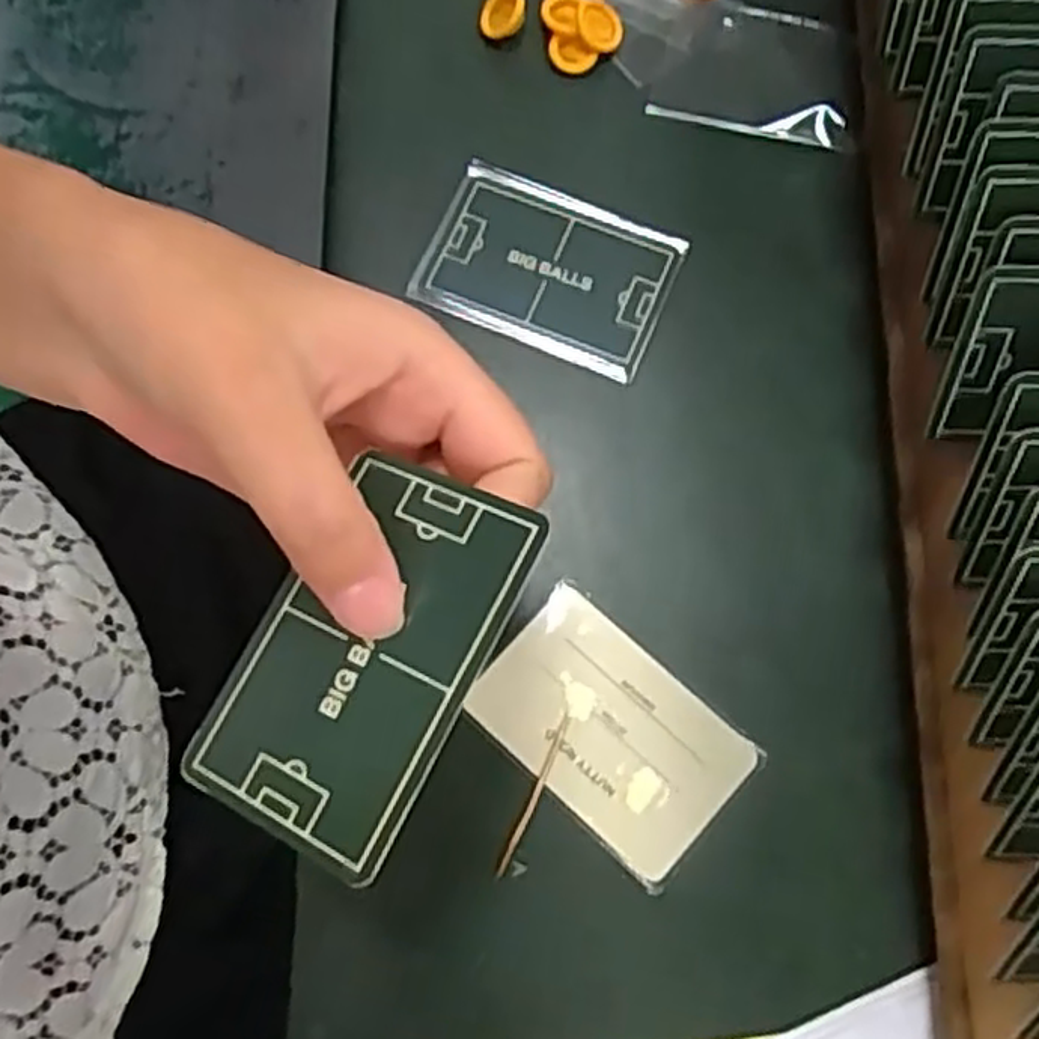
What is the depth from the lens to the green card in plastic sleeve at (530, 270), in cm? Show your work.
Edge pixels: (438, 226), (659, 315)
Physical size across the view: about 8.8 cm
Size in pixels = sqrt((659 - 438)^2 + (315 - 226)^2) = 238 px
Focal length: about 990 px
Distance from the camera = focal length * physical size / size in pixels = 990 * 8.8 / 238 = 36.6 cm
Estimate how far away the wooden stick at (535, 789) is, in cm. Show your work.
Edge pixels: (568, 716), (498, 877)
Physical size across the view: about 5.6 cm
Size in pixels = sqrt((568 - 498)^2 + (877 - 716)^2) = 176 px
Distance from the camera = focal length * physical size / size in pixels = 990 * 5.6 / 176 = 31.5 cm
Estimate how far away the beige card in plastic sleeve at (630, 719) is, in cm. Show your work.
Edge pixels: (475, 681), (683, 857)
Physical size across the view: about 8.9 cm
Size in pixels = sqrt((683 - 475)^2 + (857 - 681)^2) = 272 px
Distance from the camera = focal length * physical size / size in pixels = 990 * 8.9 / 272 = 32.4 cm
